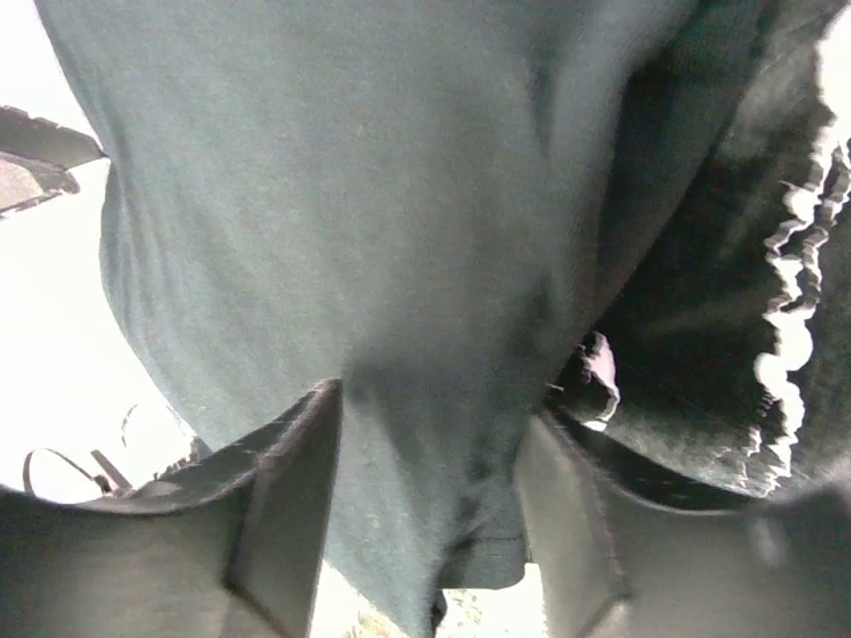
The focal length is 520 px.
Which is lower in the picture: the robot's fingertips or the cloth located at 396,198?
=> The robot's fingertips are lower in the picture.
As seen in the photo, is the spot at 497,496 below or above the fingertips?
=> In the photo, the spot at 497,496 is below the fingertips.
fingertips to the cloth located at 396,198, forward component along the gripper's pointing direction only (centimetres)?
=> I'd say 1.8 cm.
